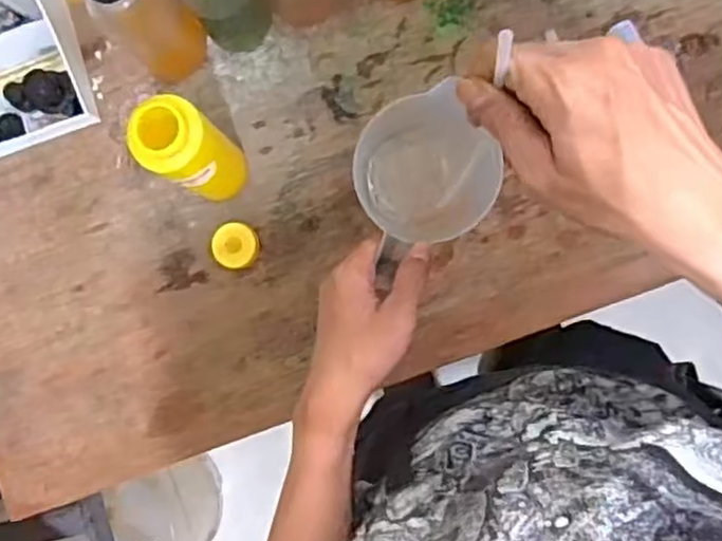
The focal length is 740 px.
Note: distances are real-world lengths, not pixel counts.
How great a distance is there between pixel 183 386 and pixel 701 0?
0.594 m

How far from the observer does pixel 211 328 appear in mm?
715

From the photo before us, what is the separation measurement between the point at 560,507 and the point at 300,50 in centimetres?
52.7

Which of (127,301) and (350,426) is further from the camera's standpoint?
(127,301)

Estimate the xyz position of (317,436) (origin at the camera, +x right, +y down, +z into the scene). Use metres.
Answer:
(-0.030, 0.110, 0.487)

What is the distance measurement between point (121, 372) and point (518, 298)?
392 millimetres

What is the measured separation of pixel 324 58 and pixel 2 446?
19.78 inches

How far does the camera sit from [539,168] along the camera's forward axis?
14.47 inches

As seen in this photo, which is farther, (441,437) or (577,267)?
(577,267)

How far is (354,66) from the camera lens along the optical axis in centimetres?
71.8

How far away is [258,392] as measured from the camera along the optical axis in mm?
707

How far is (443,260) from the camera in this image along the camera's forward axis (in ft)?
2.323

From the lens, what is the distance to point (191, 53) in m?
0.709

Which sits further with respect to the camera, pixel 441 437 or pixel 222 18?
pixel 222 18

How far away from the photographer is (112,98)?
0.731 metres

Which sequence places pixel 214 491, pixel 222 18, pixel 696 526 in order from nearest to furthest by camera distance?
1. pixel 696 526
2. pixel 222 18
3. pixel 214 491

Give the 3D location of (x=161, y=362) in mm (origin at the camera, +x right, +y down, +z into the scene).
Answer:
(-200, 92, 722)

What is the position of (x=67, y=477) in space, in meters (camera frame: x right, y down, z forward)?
(-0.306, 0.214, 0.741)

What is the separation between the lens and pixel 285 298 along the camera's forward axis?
709 millimetres

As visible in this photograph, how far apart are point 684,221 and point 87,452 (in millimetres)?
600

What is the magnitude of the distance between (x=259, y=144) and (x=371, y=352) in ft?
0.991

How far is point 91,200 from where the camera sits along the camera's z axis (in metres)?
0.731

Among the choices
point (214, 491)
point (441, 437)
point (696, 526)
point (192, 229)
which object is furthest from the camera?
point (214, 491)
